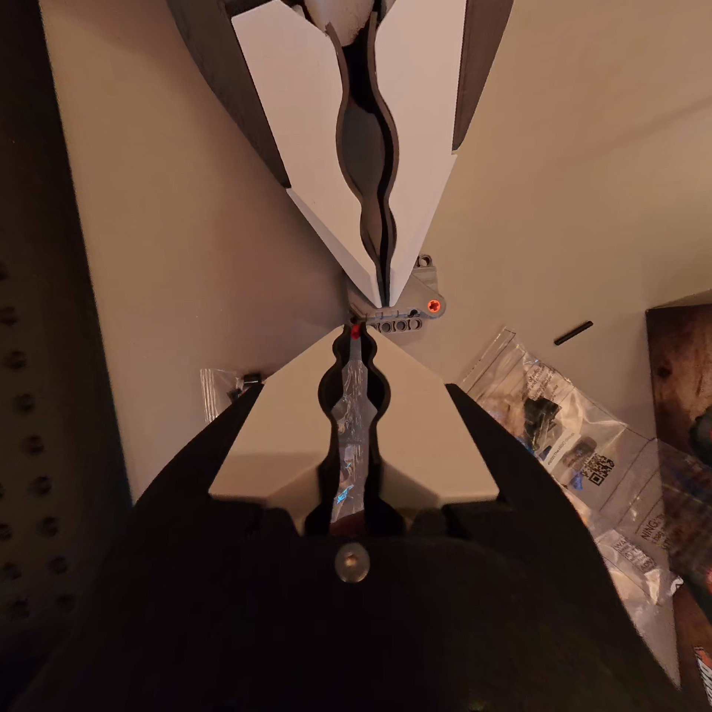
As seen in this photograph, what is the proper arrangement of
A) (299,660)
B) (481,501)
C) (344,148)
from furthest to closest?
(344,148) → (481,501) → (299,660)

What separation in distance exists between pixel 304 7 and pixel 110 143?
140 mm

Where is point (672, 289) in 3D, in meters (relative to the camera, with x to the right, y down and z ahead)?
(0.190, -0.040, 0.179)

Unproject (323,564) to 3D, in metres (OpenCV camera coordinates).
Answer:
(-0.005, 0.034, 0.049)

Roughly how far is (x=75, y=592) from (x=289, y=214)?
0.760ft

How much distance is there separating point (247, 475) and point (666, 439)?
241 millimetres

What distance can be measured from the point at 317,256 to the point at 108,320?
0.400ft

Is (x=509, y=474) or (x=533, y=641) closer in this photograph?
(x=533, y=641)

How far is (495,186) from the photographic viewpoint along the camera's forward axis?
0.171 meters

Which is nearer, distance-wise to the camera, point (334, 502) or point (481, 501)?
point (481, 501)

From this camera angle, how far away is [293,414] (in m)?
0.083

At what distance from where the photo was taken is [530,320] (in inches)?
6.99

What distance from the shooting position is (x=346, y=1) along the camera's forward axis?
8.7cm

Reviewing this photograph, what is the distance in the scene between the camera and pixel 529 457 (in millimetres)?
72

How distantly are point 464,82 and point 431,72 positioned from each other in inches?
0.41

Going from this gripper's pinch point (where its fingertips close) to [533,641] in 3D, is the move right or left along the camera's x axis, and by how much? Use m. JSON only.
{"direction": "right", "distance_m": 0.024}

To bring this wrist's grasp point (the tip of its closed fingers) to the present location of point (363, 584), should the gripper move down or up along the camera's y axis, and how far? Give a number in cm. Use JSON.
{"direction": "down", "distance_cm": 5.1}

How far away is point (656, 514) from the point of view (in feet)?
0.467

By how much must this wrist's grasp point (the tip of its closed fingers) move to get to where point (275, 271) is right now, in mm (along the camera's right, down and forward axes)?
(-46, -33, 17)

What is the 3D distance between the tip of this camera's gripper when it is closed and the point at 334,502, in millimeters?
104

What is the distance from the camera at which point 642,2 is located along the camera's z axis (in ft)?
0.544

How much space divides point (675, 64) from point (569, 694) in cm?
29.0

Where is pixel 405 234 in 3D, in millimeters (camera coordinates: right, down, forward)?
(19, -47, 116)

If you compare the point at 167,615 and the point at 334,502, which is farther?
the point at 334,502

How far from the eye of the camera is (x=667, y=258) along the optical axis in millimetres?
178

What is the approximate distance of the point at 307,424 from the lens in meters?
0.080

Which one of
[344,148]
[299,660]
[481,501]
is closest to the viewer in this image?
[299,660]
